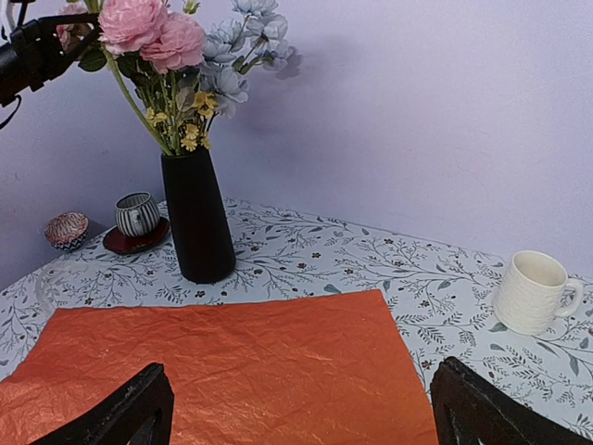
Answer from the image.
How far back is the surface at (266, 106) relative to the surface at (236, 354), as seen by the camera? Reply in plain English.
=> By about 287 mm.
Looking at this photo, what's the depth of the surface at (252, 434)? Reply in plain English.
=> That's 265 mm.
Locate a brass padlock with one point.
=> There isn't a brass padlock in this view.
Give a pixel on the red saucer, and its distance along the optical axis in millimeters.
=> (131, 243), 599 mm
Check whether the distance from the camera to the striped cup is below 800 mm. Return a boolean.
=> True
